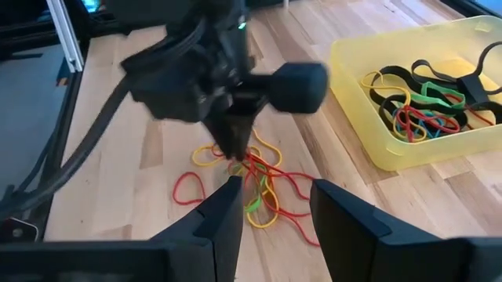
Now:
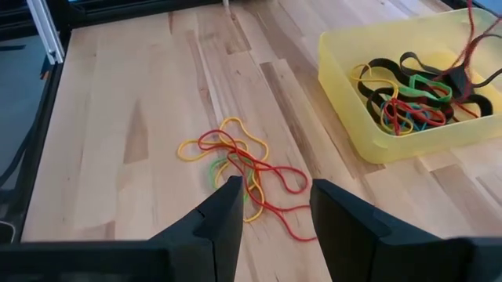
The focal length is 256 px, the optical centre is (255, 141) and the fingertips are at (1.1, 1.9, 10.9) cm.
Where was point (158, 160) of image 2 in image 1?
[172, 166]
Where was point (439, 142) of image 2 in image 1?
[453, 150]
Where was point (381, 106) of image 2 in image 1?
[393, 114]
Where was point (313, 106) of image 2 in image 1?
[325, 113]
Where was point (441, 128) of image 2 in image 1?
[456, 136]
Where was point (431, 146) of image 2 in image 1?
[446, 153]
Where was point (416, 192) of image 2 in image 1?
[430, 199]
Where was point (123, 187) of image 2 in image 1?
[139, 192]
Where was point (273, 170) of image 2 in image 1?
[286, 176]
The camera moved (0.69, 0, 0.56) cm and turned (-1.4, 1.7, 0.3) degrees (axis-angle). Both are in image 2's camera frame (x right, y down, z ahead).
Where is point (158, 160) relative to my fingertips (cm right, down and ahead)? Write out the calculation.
In image 1: (172, 166)
Lens distortion: small
Without the rotation = (172, 166) rotated by (1.4, -1.7, -0.3) degrees = (164, 160)
Disparity in x = 164 − 158 = 6 px, too small to triangulate
Depth ≈ 30.9 cm
Right of the camera = (x − centre x) × depth / focal length = (158 − 255) × 30.9 / 256 = -11.7 cm
Down from the camera = (y − centre y) × depth / focal length = (160 − 141) × 30.9 / 256 = 2.3 cm
From the fingertips = (right, down, depth) − fingertips = (-11.7, 2.3, 30.9) − (1.1, 1.9, 10.9) = (-12.8, 0.4, 20.0) cm
Between the fingers? no
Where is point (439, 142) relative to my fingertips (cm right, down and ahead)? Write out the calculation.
In image 1: (453, 150)
Lens distortion: small
Without the rotation = (453, 150) rotated by (1.4, -1.7, -0.3) degrees = (441, 143)
Disparity in x = 441 − 439 = 2 px, too small to triangulate
Depth ≈ 27.9 cm
Right of the camera ≈ 20.3 cm
Down from the camera ≈ 0.1 cm
From the fingertips = (right, down, depth) − fingertips = (20.3, 0.1, 27.9) − (1.1, 1.9, 10.9) = (19.2, -1.8, 17.0) cm
Between the fingers? no
